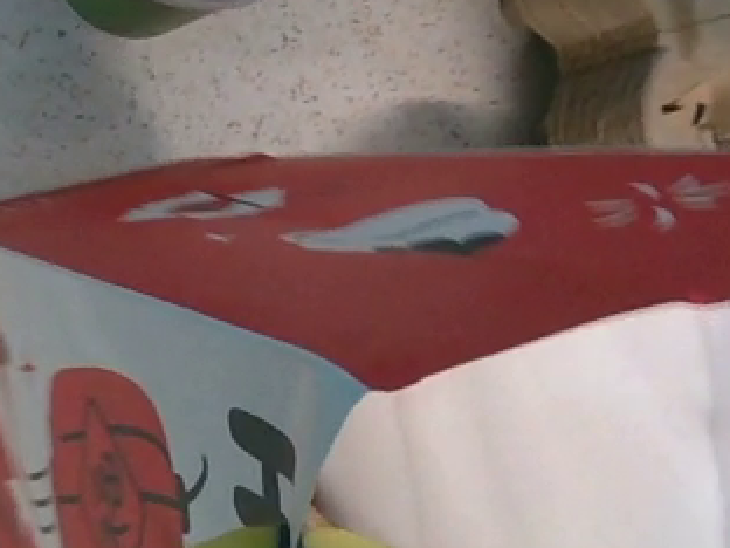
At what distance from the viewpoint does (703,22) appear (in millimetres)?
371

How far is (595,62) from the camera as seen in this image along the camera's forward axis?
15.60 inches

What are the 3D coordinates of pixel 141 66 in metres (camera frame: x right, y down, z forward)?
(-0.092, -0.085, 0.365)

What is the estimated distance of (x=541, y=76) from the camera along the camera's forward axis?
0.459 metres

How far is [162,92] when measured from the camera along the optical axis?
0.369m

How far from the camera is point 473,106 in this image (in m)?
0.441

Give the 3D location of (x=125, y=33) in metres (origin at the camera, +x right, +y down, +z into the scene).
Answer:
(-0.093, -0.093, 0.342)

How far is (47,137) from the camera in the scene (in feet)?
1.140

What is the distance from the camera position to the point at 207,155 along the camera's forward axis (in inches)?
14.85

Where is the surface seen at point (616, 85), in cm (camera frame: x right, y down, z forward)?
(10.1, -7.7, 37.7)

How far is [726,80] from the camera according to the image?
0.421m

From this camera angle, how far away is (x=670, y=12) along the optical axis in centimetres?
36.5
